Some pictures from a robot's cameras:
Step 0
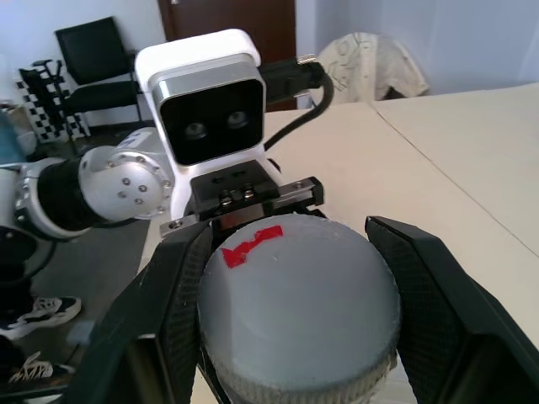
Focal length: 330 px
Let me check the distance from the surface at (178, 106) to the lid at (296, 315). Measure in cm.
~8.6 cm
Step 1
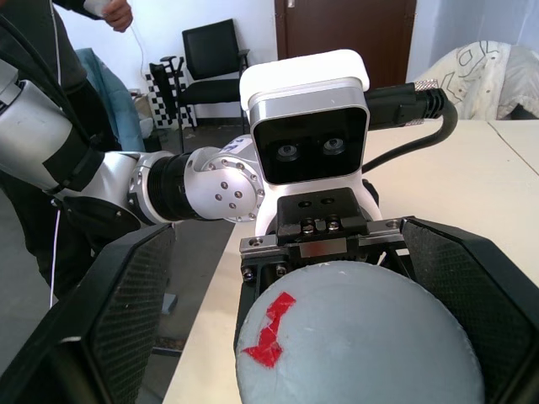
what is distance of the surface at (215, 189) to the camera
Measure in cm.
~24.7 cm
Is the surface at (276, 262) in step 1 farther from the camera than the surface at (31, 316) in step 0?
No
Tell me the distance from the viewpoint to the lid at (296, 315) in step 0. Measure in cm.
~7.2 cm
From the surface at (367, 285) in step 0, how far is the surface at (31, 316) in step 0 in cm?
~131.8 cm
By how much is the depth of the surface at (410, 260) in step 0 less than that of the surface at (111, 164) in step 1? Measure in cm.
20.9 cm
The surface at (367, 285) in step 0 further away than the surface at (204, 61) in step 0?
No
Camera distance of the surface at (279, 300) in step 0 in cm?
~7.4 cm
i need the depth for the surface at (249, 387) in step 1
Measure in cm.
~6.7 cm
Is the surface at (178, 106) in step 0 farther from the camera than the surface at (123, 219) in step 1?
No
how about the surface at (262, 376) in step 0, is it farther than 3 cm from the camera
Yes
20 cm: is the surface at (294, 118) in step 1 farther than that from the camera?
No
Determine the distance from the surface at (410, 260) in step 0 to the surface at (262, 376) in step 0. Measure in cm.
~4.1 cm
